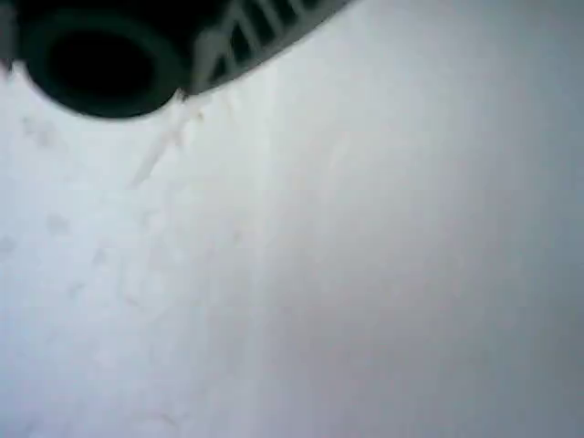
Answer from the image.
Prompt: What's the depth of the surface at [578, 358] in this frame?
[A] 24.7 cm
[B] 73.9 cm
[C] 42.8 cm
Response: A

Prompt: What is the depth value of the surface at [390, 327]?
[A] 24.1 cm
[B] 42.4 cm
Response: A

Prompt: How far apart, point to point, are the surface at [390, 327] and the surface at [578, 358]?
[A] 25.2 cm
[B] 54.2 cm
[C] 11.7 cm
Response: C

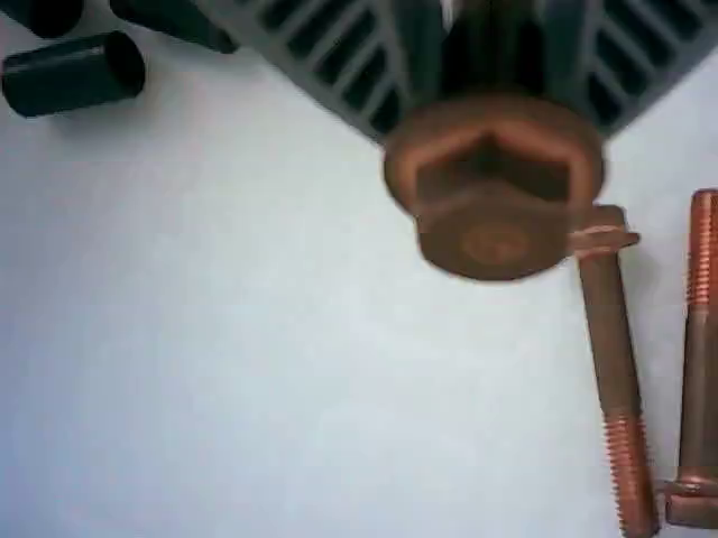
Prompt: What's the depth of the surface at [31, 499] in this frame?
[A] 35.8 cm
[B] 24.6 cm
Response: B

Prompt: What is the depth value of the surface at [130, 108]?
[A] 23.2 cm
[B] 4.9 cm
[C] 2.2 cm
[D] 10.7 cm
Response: A

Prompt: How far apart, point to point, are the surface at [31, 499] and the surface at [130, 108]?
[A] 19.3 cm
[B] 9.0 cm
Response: A

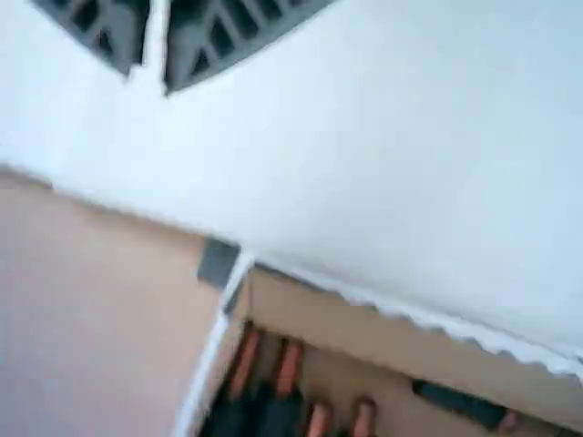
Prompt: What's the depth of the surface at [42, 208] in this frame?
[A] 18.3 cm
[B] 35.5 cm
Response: B

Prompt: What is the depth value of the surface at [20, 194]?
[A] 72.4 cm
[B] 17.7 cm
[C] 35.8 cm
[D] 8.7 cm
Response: C

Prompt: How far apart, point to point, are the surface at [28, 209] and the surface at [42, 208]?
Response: 1.1 cm

